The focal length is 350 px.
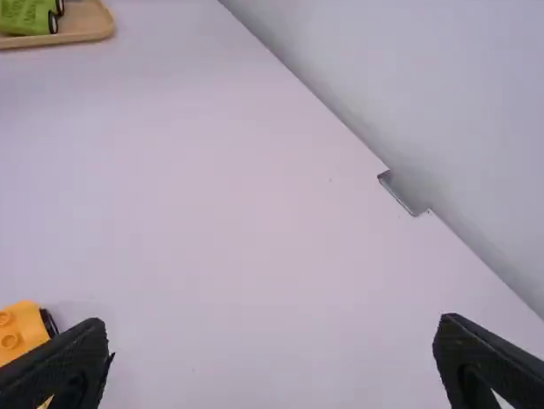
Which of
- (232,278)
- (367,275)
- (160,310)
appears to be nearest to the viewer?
(160,310)

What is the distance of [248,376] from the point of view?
0.244m

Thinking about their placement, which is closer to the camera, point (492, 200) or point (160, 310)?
point (160, 310)

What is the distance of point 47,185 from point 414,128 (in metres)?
0.388

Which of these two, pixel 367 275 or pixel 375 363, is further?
pixel 367 275

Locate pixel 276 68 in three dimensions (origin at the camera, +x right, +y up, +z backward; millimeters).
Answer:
(6, 197, -500)

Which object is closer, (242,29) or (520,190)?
(520,190)

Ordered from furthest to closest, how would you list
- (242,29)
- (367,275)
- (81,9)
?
(242,29)
(81,9)
(367,275)

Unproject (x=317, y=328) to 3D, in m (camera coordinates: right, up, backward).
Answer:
(0.037, -0.101, -0.279)

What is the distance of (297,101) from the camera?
464 millimetres

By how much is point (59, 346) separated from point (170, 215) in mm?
238

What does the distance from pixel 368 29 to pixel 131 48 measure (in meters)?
0.298

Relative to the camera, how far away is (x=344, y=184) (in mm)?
390

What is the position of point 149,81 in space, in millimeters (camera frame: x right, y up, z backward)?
(-146, 147, -412)

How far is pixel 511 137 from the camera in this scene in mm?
331

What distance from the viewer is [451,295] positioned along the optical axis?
33.3 cm

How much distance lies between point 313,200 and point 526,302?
0.837 feet

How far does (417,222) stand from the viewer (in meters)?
0.384

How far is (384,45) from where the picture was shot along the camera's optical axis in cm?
40.5

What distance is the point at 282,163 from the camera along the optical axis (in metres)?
0.385

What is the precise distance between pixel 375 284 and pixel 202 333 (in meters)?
0.163

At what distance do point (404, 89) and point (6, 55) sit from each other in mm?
448

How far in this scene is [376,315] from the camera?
30.0 cm
